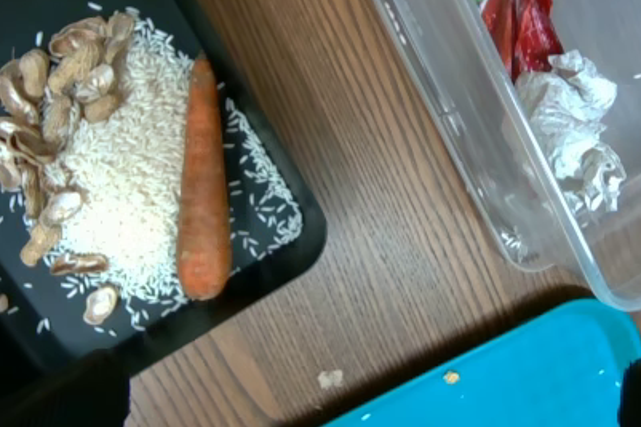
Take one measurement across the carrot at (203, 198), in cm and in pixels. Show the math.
Physical size ≈ 12.5 cm
Edge pixels: (203, 58), (203, 298)
Size in pixels = 298 - 58 = 240 px
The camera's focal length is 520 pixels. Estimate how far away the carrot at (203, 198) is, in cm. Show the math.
Distance from the camera = focal length * physical size / size in pixels = 520 * 12.5 / 240 = 27.1 cm
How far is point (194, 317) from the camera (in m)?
0.289
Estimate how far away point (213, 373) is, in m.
0.305
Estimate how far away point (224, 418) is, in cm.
31.0
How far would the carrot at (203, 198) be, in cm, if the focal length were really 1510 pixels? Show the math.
Distance from the camera = focal length * physical size / size in pixels = 1510 * 12.5 / 240 = 78.6 cm
